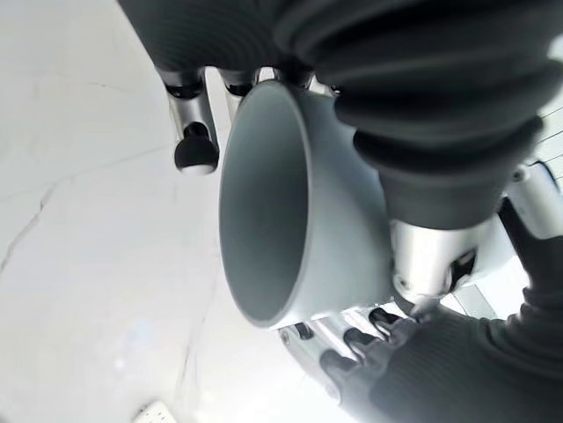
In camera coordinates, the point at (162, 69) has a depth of 8.4 cm.
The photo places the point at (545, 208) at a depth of 9.5 cm.
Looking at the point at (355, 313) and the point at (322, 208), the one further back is the point at (355, 313).
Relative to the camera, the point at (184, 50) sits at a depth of 7.4 cm.
